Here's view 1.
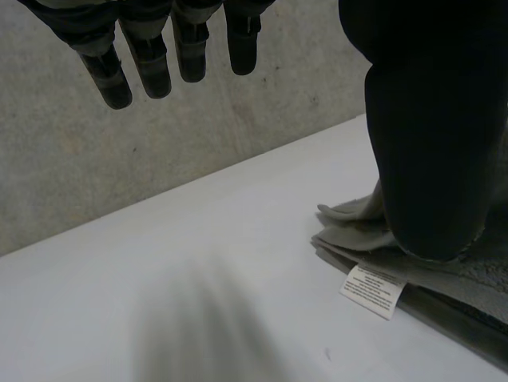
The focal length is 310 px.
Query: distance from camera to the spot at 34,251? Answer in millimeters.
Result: It's 541 millimeters away.
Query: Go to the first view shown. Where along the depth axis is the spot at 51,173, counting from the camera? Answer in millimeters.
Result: Maybe 570 millimeters.
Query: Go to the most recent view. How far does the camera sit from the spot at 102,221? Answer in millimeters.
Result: About 595 millimeters.
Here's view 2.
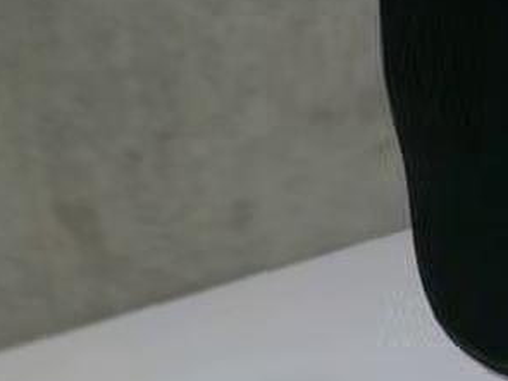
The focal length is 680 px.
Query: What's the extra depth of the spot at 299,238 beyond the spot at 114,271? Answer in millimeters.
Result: The spot at 299,238 is farther by 116 millimeters.
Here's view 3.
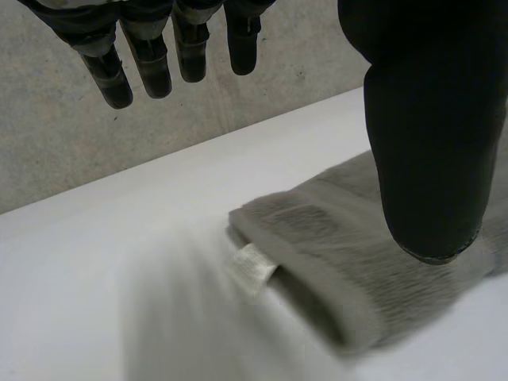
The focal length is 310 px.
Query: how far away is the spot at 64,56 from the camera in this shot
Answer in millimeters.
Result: Estimated at 534 millimeters.
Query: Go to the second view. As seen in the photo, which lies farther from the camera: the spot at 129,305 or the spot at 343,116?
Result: It's the spot at 343,116.
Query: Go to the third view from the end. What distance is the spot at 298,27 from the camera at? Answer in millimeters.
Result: Looks like 689 millimeters.
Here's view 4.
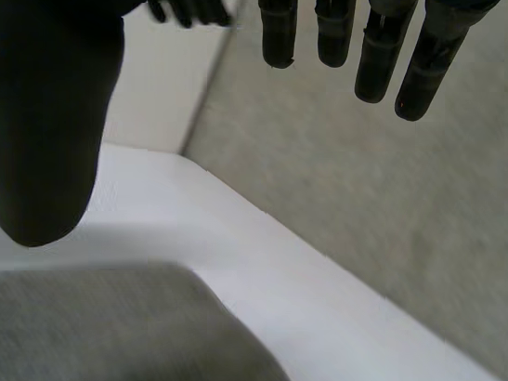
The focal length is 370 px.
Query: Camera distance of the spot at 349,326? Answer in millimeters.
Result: 469 millimeters.
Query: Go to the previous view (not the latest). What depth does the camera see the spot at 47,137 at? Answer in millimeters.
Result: 559 millimeters.
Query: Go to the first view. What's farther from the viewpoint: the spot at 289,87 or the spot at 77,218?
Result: The spot at 289,87.
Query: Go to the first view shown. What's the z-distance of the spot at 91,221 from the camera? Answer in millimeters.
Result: It's 612 millimeters away.
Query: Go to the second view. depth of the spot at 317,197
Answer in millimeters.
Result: I'd say 781 millimeters.
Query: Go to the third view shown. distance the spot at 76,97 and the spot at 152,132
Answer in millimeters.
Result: About 146 millimeters.
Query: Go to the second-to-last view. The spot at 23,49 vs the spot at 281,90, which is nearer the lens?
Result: The spot at 23,49 sits closer.
